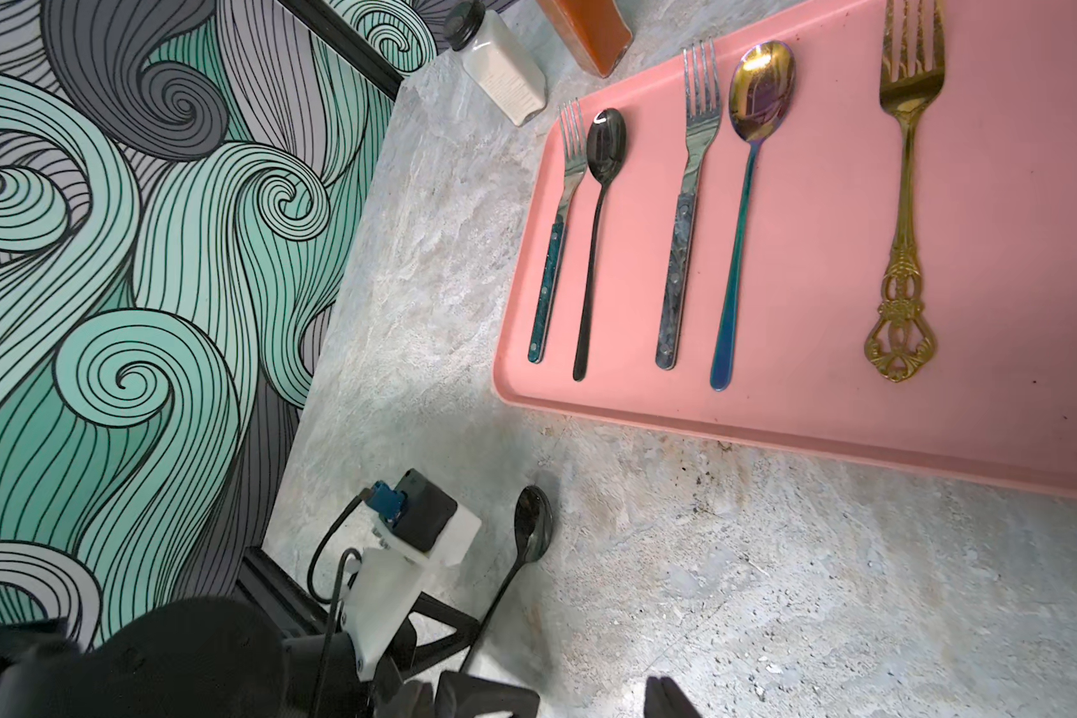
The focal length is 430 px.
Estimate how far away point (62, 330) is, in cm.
47.4
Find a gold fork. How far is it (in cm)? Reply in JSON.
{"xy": [910, 86], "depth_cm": 21.5}
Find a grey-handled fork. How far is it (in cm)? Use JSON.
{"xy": [701, 81], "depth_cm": 29.1}
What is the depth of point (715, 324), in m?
0.253
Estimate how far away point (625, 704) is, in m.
0.256
